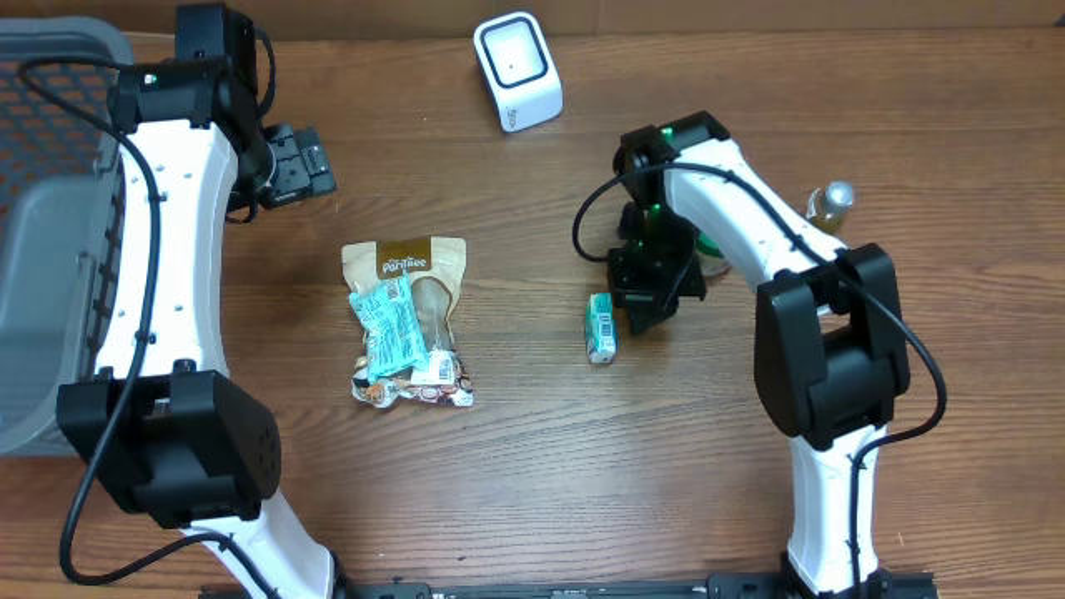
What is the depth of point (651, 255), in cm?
76.8
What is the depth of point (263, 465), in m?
0.498
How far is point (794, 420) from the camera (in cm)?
54.5
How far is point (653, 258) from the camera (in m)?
0.769
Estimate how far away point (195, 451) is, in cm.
45.3
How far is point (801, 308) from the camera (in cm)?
51.1
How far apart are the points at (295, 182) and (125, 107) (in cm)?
20.0
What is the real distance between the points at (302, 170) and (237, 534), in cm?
33.1
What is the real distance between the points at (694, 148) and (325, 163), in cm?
34.6
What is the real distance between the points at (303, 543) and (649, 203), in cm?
42.9
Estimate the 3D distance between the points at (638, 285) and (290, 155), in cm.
36.7
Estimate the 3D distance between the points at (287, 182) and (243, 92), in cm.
15.1
